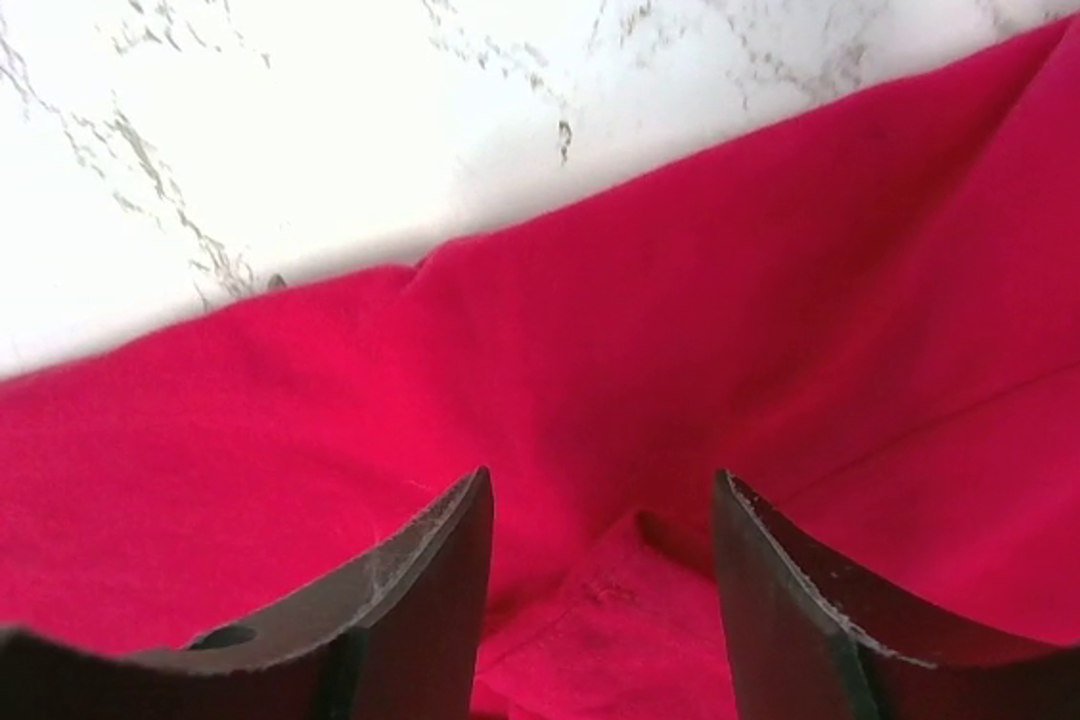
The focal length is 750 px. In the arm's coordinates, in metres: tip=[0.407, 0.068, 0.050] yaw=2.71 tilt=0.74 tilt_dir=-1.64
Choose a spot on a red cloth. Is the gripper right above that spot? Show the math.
Red cloth: pixel (613, 619)
Spot straight below the gripper: (636, 458)
Offset right in the image ≈ -0.005 m
Offset up in the image ≈ -0.041 m
Image right, in the arm's axes = (cos(yaw), sin(yaw)) = (cos(2.71), sin(2.71)) = (-0.908, 0.418)
Image up, in the arm's axes = (-sin(yaw), cos(yaw)) = (-0.418, -0.908)
Move = offset right × image right + offset up × image up = -0.005 × (-0.908, 0.418) + (-0.041) × (-0.418, -0.908) = (0.022, 0.035) m
New position = tip + move = (0.407, 0.068) + (0.022, 0.035) = (0.429, 0.103) m
Length of the move = √(0.022² + 0.035²) = 0.041 m
Lined up (within 0.02 m)? 0.041 ≥ 0.02, so no
